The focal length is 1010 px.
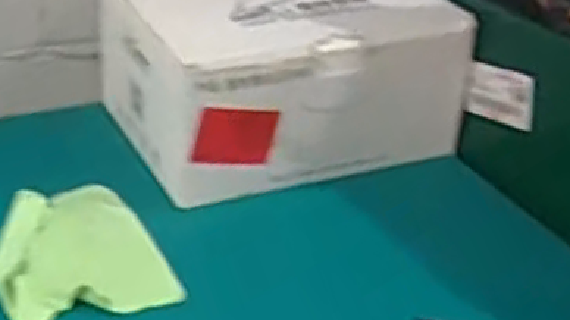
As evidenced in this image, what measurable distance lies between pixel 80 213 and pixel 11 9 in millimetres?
219

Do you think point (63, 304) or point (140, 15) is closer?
point (63, 304)

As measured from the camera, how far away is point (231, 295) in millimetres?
711

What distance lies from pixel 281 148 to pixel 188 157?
0.259ft

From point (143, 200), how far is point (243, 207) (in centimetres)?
8.3

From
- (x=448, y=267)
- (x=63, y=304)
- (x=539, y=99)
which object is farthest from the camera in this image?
(x=539, y=99)

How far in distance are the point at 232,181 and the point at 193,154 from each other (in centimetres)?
4.6

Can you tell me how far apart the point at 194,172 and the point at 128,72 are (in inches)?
5.04

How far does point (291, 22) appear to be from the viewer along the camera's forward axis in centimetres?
81.5

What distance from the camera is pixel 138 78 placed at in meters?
0.84

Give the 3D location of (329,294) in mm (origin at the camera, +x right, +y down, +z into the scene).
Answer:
(31, 94, 706)

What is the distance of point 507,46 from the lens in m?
0.84

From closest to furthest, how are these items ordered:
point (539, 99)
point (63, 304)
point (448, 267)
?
point (63, 304) → point (448, 267) → point (539, 99)

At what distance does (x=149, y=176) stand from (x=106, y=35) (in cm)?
15.3

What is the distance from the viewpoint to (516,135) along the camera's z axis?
86.6 centimetres

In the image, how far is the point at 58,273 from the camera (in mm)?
708

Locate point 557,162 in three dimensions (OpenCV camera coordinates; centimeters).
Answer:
(22.0, 0.2, 83.3)

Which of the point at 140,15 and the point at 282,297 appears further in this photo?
the point at 140,15

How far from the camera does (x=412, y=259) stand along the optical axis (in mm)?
747

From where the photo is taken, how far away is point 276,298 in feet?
2.33

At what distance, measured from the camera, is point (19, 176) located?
828mm

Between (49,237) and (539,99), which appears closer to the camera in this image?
(49,237)

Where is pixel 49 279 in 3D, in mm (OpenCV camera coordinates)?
(-165, 84, 700)
